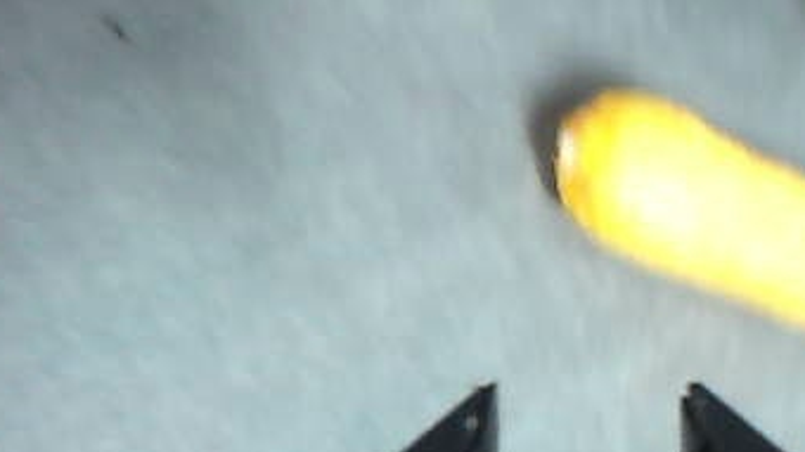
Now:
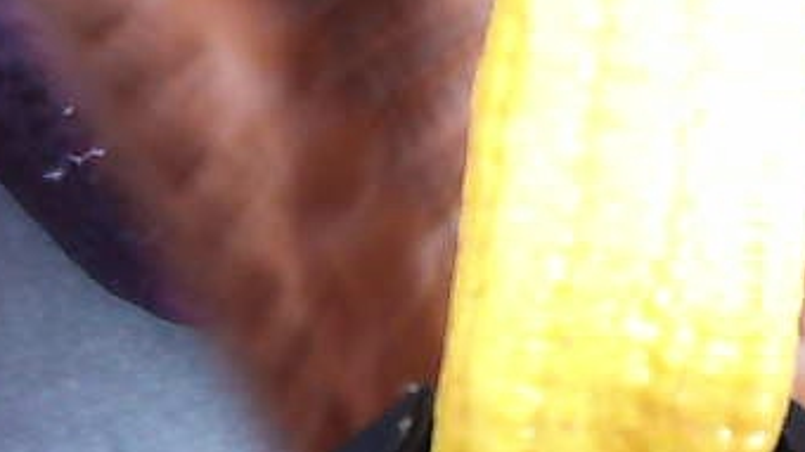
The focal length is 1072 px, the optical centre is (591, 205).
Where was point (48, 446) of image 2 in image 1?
out of view
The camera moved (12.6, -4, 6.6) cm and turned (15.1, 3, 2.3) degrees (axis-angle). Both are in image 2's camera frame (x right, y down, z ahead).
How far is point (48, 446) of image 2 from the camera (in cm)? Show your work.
Same point in image 1: out of view, so can't triangulate
Depth ≈ 27.1 cm
